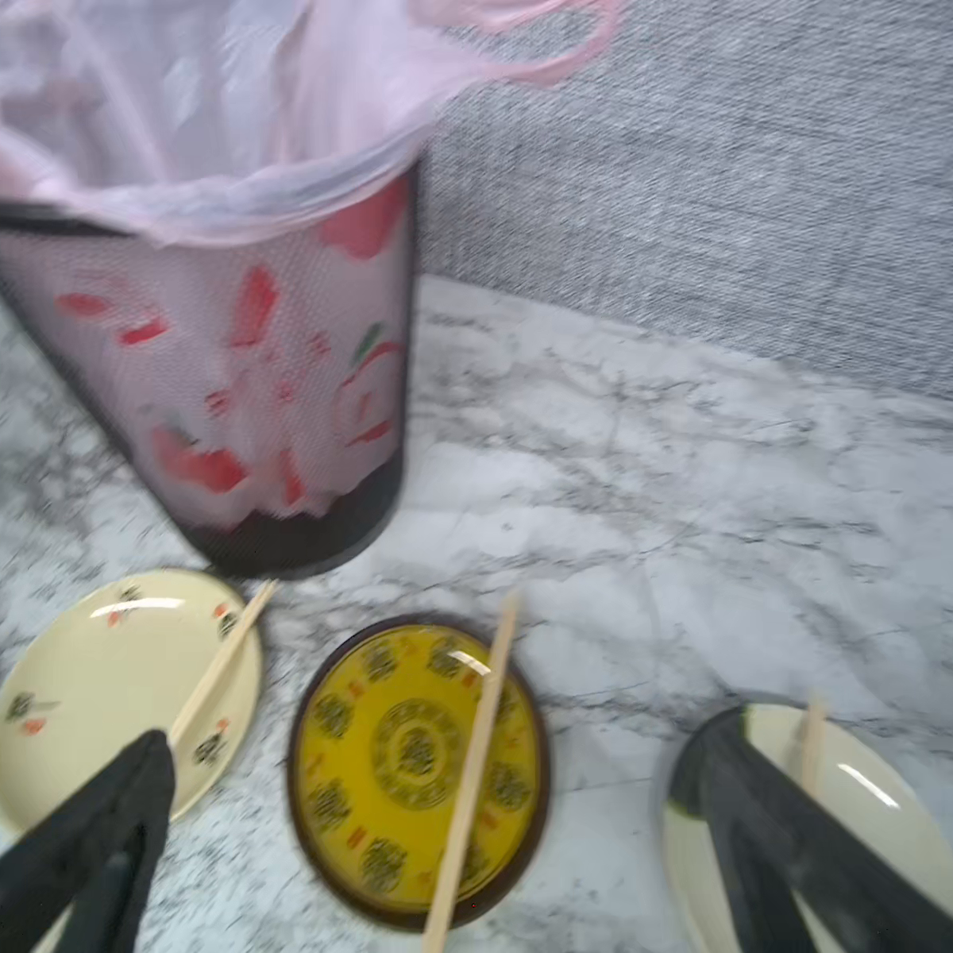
1. The yellow patterned plate seen at (356, 742) left of the gripper? True or false?
true
2. What is the remaining forward travel for the fingers to reach the yellow patterned plate seen at (356, 742) in centimeters?
15.5 cm
